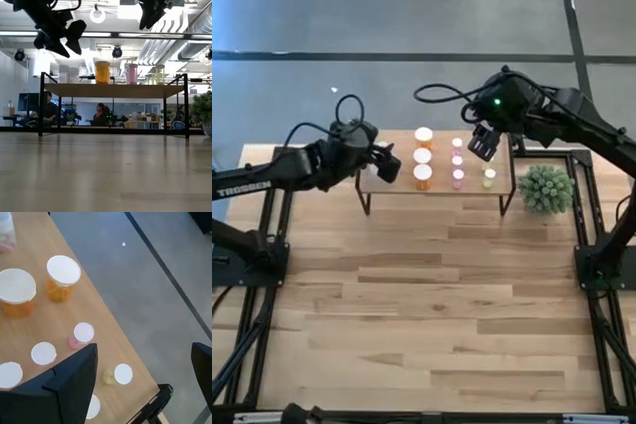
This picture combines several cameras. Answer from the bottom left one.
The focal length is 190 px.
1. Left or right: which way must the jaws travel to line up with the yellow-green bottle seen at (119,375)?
left
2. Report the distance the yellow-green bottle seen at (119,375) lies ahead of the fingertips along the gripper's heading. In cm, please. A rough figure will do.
11
